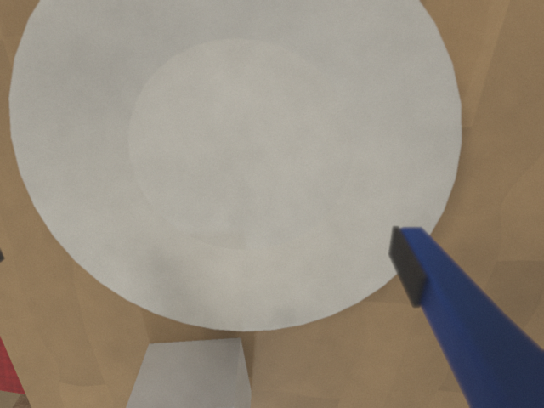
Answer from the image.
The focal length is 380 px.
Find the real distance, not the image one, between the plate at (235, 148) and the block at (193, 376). It's about 119 mm.
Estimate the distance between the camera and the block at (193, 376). About 192 mm.
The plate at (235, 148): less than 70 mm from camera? No
